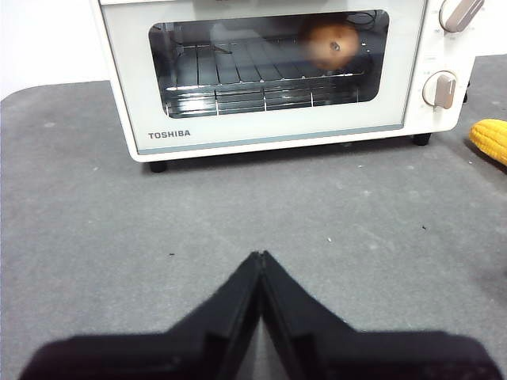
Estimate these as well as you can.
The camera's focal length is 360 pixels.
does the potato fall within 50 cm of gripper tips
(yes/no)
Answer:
yes
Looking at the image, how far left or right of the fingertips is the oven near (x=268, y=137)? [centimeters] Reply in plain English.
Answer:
Best guess: 0.9 cm to the right.
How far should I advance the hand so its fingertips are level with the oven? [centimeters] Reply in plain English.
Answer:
Approximately 27.8 cm.
